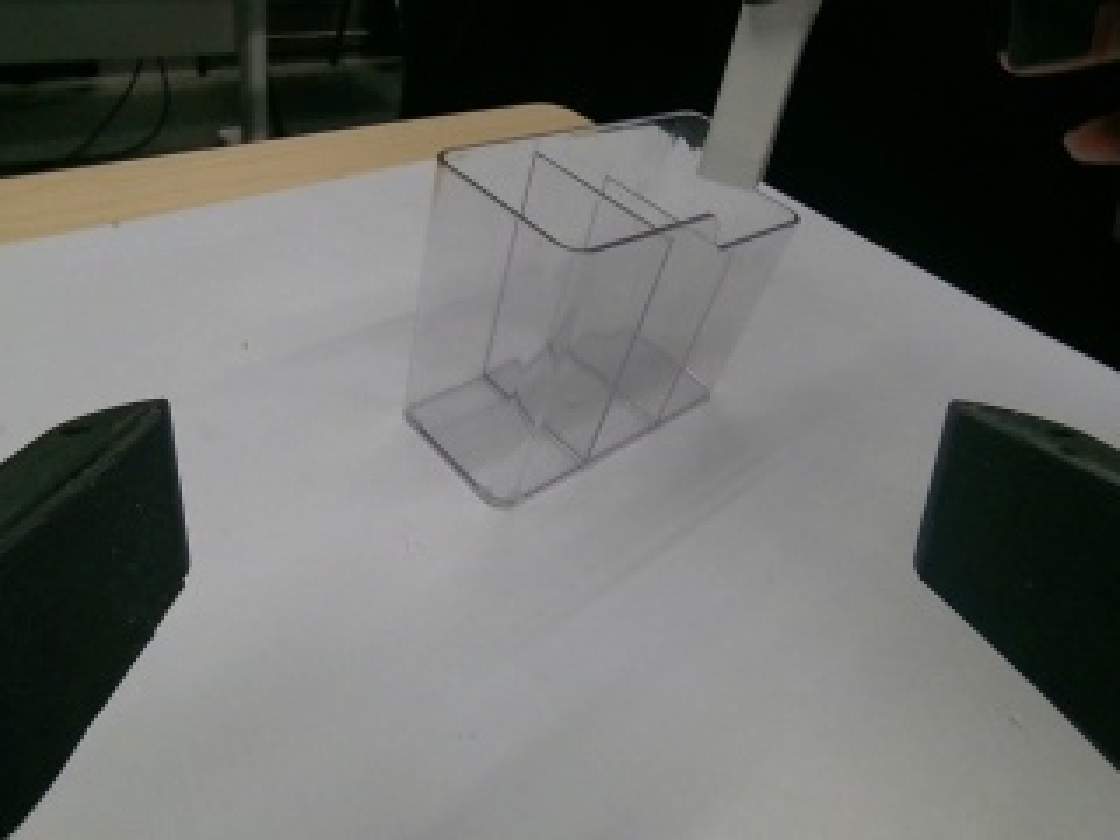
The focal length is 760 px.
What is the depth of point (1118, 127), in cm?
21.5
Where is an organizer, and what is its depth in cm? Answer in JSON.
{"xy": [600, 257], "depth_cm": 19.9}
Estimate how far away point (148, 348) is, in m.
0.29
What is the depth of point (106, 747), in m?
0.18
